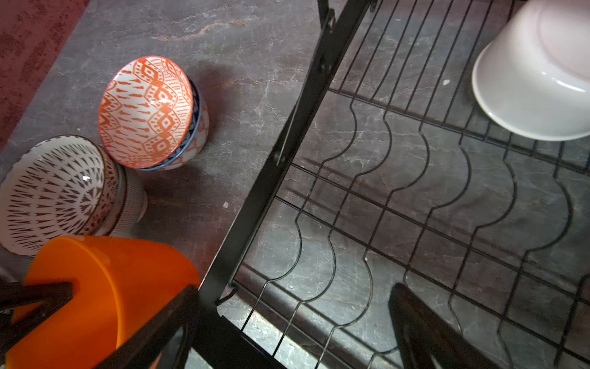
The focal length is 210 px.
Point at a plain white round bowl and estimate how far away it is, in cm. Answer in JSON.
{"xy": [531, 69], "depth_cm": 14.7}
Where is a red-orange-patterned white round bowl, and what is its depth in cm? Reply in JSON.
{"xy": [146, 104], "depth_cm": 26.3}
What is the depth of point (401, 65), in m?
0.24
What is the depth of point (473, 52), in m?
0.23
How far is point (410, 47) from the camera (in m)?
0.24
